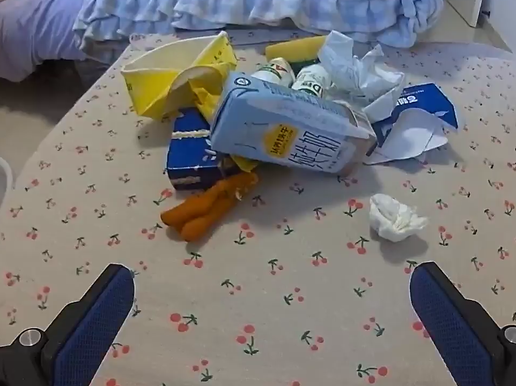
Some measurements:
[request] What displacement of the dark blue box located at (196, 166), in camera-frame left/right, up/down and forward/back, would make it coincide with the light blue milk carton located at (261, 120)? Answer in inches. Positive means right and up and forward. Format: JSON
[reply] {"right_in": 2.0, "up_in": 1.2, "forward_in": -1.2}
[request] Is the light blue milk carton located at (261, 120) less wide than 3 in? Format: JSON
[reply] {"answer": true}
